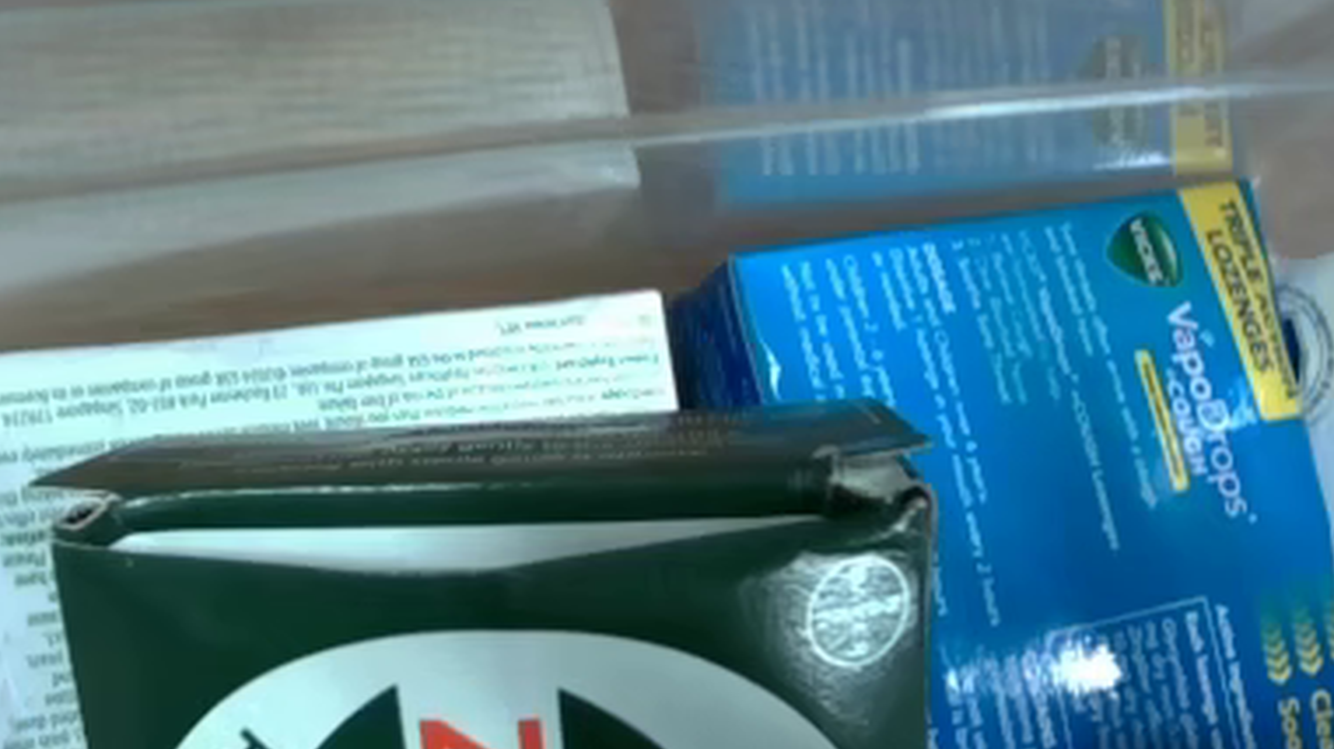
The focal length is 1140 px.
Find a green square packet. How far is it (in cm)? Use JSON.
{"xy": [505, 663], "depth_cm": 6.9}
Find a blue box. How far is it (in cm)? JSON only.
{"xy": [1150, 698], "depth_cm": 14.4}
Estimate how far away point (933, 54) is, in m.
0.194
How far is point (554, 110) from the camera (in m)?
0.177
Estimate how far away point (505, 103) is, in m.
0.175
